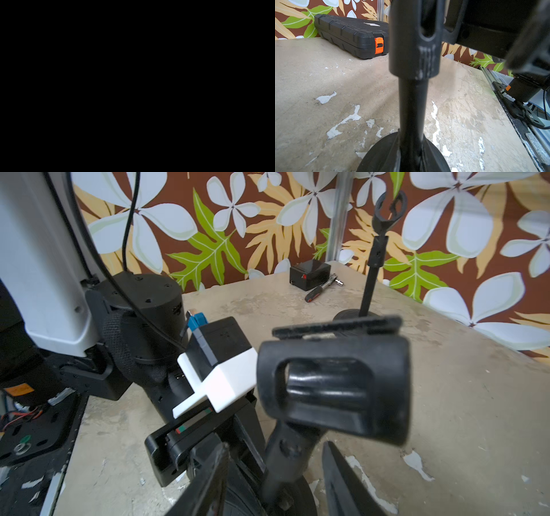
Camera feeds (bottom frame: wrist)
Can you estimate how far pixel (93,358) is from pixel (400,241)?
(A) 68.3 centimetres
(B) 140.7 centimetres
(A) 68.3 centimetres
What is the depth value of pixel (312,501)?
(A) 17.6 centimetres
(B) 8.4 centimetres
(A) 17.6 centimetres
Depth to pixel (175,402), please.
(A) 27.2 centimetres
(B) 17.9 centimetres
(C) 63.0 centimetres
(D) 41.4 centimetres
(B) 17.9 centimetres
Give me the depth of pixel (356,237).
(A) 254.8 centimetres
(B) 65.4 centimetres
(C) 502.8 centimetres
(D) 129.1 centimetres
(B) 65.4 centimetres
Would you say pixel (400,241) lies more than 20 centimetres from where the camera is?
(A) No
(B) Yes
(B) Yes
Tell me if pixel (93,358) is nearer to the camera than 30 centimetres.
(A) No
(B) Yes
(B) Yes
